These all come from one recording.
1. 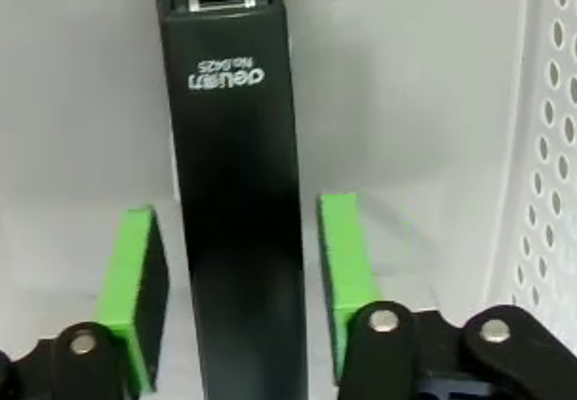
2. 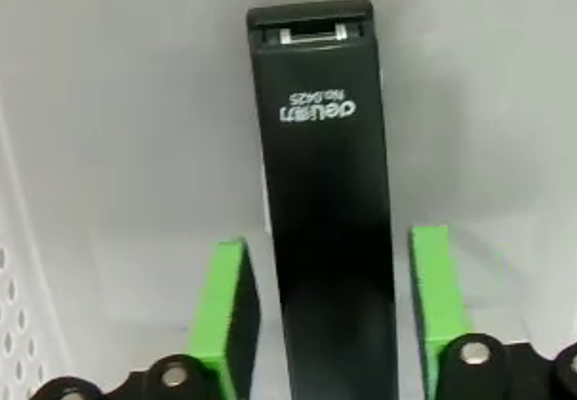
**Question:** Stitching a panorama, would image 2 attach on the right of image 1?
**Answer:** no

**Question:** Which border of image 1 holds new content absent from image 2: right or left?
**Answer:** right

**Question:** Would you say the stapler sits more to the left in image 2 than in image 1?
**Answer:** no

